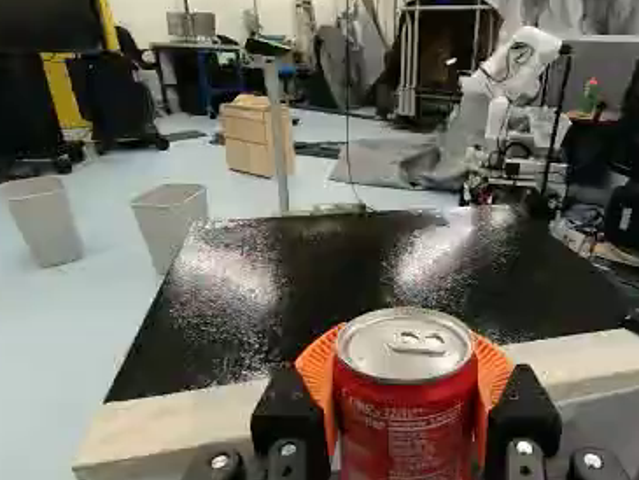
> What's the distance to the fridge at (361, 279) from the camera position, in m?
0.443 metres
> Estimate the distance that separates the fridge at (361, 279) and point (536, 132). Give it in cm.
232.6 centimetres
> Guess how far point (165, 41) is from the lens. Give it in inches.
278.9 inches
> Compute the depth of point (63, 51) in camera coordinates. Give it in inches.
138.3 inches
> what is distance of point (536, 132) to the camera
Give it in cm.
230.7 centimetres
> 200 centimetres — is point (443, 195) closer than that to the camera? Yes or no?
no
